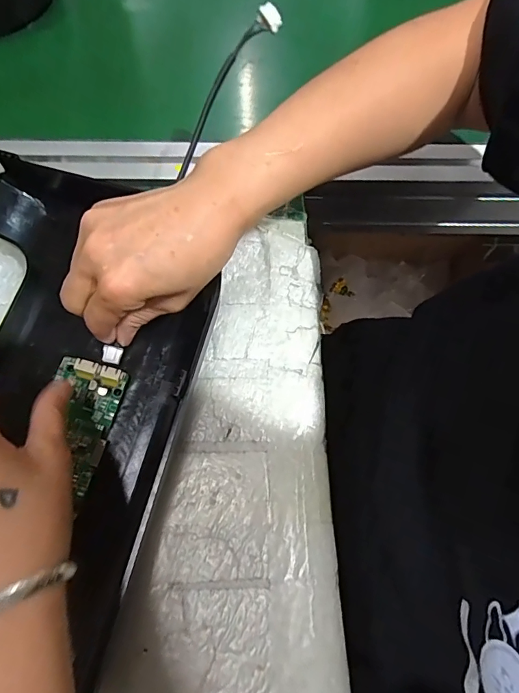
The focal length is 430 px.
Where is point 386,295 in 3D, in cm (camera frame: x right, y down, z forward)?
(29.9, -12.9, 104.9)

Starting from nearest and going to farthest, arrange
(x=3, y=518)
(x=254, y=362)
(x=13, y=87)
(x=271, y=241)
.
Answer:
(x=3, y=518) → (x=254, y=362) → (x=271, y=241) → (x=13, y=87)

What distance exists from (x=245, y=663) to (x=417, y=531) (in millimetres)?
128

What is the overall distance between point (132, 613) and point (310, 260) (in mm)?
260

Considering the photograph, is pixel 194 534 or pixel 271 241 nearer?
pixel 194 534

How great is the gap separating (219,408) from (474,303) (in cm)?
19.6

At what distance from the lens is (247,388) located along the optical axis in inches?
11.62

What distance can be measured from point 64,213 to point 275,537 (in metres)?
0.28

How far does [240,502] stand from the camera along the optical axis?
0.901 ft

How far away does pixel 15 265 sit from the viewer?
1.022 ft

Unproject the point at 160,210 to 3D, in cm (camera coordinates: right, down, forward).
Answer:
(-5.5, -7.6, 23.1)

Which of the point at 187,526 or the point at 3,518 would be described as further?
the point at 187,526

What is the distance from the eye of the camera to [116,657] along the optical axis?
9.72 inches

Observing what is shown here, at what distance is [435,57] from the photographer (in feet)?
0.83

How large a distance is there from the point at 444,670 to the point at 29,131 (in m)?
0.56

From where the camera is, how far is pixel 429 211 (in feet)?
1.34

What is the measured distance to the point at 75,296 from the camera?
245 mm

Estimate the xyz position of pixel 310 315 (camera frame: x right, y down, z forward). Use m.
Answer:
(0.037, -0.025, 0.319)

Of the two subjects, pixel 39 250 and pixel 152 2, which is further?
pixel 152 2

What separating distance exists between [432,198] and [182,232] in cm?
26.4

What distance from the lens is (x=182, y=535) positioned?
26.8 cm

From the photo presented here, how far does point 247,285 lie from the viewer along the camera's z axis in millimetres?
321

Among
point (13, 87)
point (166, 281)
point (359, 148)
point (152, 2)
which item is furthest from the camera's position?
point (152, 2)
